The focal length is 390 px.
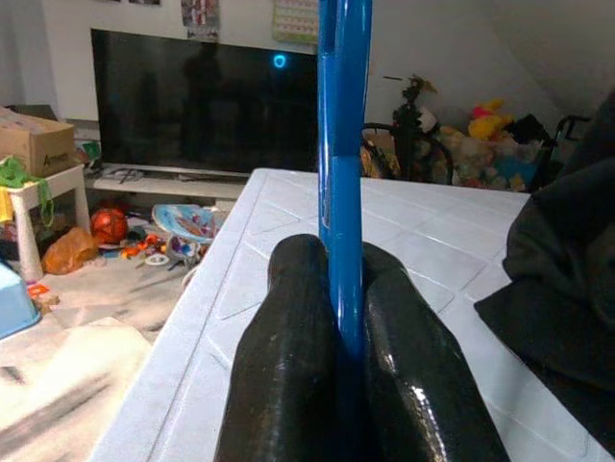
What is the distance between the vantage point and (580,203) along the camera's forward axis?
0.917 feet

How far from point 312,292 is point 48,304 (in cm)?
169.3

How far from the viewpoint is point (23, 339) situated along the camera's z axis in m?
1.257

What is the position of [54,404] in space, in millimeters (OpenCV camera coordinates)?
(-680, 463, 1032)

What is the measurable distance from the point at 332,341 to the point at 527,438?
0.216 m

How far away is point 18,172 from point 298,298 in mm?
1861

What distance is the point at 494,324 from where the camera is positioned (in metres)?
0.299

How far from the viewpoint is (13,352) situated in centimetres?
120.0

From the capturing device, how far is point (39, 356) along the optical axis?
1.191m

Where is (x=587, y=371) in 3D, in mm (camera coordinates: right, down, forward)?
(173, 87, 241)

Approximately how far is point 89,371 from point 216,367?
3.714ft

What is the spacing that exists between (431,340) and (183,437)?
0.178 metres

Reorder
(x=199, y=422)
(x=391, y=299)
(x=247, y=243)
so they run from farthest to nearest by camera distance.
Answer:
(x=247, y=243), (x=199, y=422), (x=391, y=299)

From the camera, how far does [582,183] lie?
280 millimetres

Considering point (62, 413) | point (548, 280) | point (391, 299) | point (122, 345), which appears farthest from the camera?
point (122, 345)

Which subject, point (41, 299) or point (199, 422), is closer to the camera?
point (199, 422)

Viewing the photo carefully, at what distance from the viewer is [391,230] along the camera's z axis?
1.673ft

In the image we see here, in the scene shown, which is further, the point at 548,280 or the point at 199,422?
the point at 548,280

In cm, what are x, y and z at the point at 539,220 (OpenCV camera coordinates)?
(17.2, -0.7, 29.0)

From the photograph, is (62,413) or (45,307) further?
(45,307)

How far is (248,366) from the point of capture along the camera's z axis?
5.9 cm

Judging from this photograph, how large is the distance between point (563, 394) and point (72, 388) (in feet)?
4.008

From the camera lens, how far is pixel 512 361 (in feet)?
0.909
